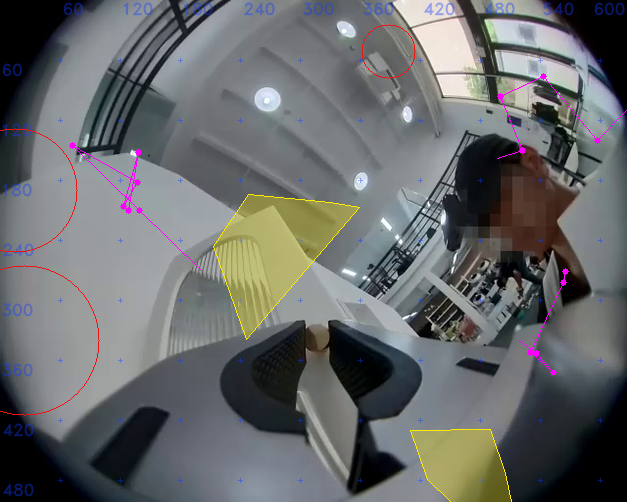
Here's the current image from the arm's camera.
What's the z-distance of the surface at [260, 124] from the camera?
241 centimeters.
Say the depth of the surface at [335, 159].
346 centimeters.
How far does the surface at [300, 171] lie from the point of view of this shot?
332 centimeters.
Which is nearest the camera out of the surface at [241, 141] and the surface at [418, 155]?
The surface at [241, 141].
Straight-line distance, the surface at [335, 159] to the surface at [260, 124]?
198 centimeters.
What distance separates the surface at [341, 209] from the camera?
435 centimeters.
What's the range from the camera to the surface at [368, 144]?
351 centimeters.
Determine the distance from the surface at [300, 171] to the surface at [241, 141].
147 centimeters.
